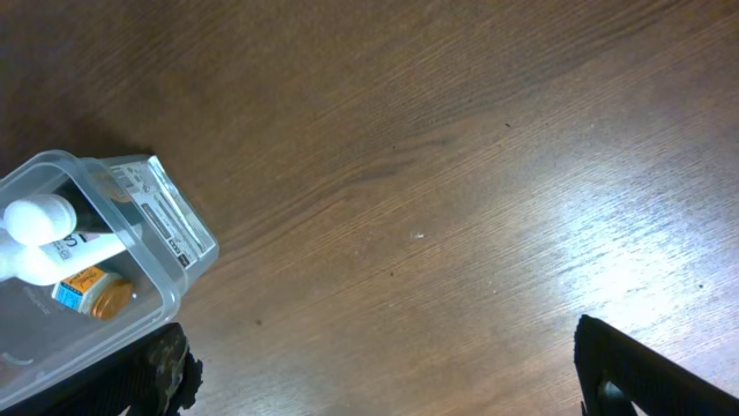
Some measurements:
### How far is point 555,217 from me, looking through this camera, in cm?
about 31.6 centimeters

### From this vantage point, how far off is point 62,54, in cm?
about 31.2 centimeters

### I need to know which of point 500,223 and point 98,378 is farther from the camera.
point 500,223

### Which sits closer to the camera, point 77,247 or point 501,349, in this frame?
point 77,247

